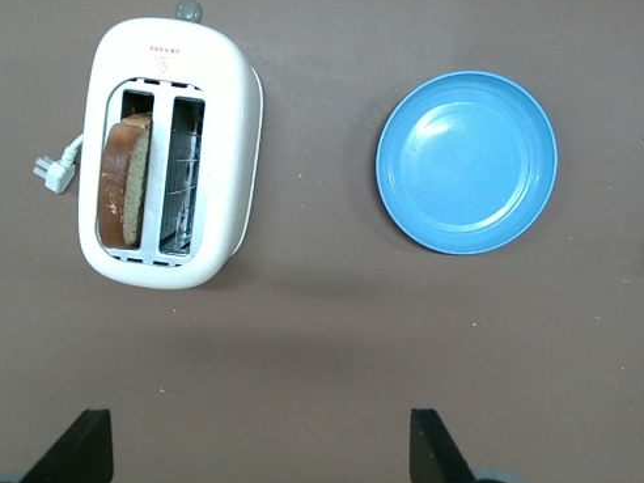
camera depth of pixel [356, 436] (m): 0.623
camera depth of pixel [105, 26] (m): 0.528
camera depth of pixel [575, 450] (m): 0.644
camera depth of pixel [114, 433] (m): 0.604
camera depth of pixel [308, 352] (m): 0.602
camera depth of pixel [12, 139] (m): 0.541
